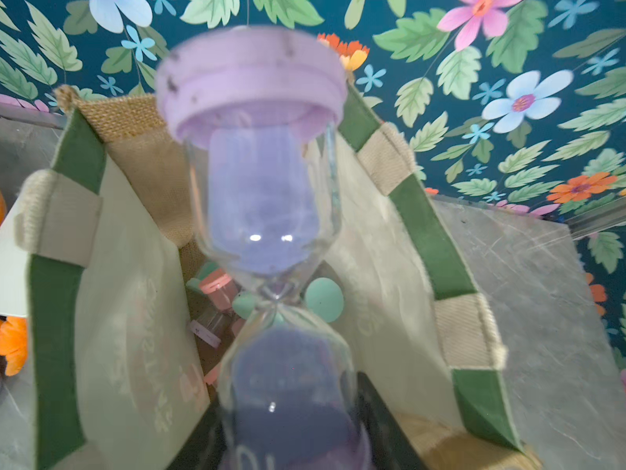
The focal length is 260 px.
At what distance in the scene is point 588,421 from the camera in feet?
1.36

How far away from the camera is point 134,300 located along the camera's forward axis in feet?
0.60

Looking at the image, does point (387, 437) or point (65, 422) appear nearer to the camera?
point (387, 437)

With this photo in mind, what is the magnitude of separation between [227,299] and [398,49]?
32.6cm

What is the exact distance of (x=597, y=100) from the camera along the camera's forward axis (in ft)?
1.14

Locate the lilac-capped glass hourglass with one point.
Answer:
(258, 194)

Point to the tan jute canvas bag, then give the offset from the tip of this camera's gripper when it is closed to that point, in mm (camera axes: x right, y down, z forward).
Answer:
(417, 227), offset (75, -56, 88)

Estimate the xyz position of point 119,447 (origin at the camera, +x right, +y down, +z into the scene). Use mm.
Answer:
(-99, 102, 129)

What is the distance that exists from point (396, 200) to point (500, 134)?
12.55 inches

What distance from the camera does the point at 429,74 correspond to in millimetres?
324

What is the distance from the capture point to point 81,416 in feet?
0.37

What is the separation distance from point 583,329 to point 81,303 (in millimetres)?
694

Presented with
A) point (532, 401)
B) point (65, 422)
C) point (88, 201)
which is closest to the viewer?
point (65, 422)

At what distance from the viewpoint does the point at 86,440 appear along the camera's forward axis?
11.1cm

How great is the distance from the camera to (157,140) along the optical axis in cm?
17.2

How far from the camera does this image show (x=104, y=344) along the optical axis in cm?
14.3

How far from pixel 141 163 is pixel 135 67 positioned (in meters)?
0.24

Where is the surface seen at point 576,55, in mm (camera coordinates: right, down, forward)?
(289, -185, 303)

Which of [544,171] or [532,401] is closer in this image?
[532,401]
